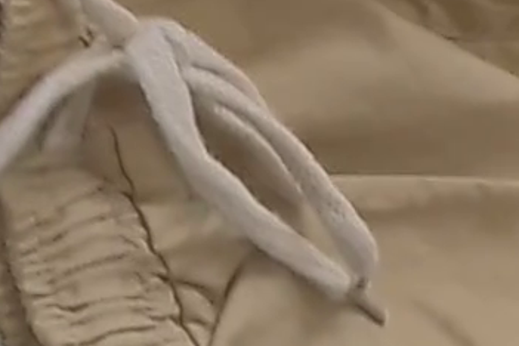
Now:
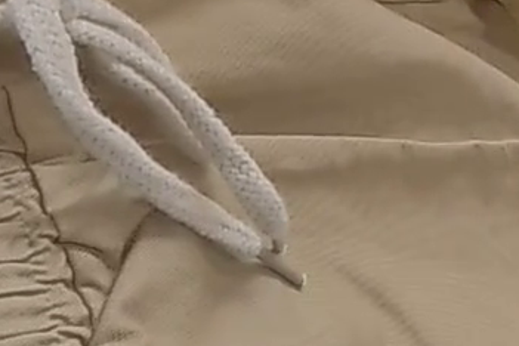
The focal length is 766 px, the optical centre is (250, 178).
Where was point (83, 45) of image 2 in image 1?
[195, 92]
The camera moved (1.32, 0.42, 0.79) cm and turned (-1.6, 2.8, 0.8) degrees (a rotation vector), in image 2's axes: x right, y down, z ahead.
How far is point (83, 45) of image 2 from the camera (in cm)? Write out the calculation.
Same point in image 1: (195, 92)
Lens distortion: small
With the camera's turn undone = (195, 92) rotated by (1.6, -2.8, -0.8) degrees = (156, 71)
Disparity in x = 156 - 83 = 73 px
Pixels from centre = 156 - 250 = -94 px
Depth = (focal length * move right - pixels from centre * move ahead) / disparity = (766 * 1.32 - (-94) * 0.79) / 73 = (1011.12 - (-74.26)) / 73 = 1085.38 / 73 = 14.9 cm
